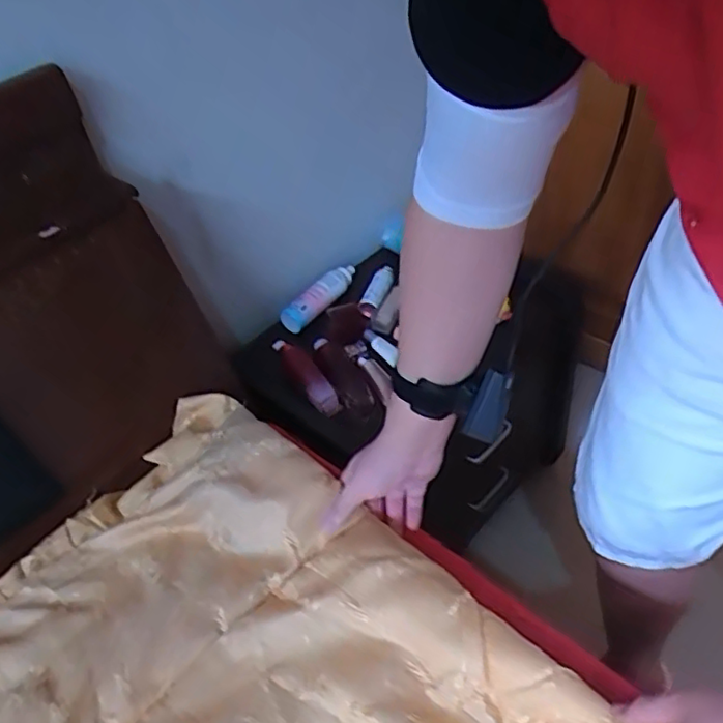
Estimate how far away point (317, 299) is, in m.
1.069
